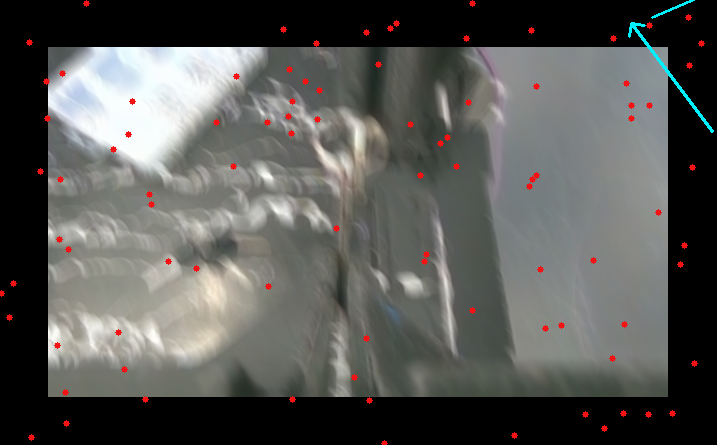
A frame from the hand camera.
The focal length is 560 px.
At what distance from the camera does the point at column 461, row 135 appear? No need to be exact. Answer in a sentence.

The point at column 461, row 135 has a depth from the camera of 60 centimeters.

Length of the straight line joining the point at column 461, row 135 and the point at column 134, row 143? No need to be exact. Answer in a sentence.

The distance of the point at column 461, row 135 from the point at column 134, row 143 is about 33 centimeters.

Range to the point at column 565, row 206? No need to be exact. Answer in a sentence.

In this image, the depth of the point at column 565, row 206 is roughly 57 centimeters.

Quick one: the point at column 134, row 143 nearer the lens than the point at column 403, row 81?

No

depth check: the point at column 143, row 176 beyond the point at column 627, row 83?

No

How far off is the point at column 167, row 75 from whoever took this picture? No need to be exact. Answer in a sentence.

As far as I can tell, the point at column 167, row 75 is 56 centimeters from the camera.

